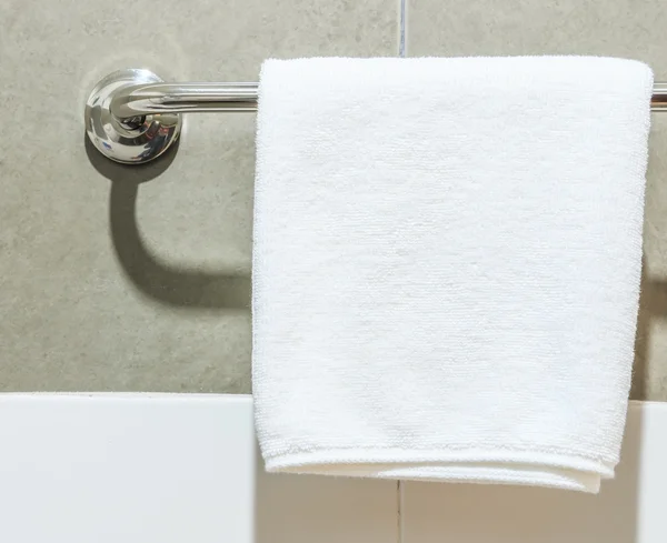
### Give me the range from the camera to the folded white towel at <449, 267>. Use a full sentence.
The folded white towel at <449, 267> appears at a camera distance of 75.6 centimetres.

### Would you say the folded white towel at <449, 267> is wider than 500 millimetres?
no

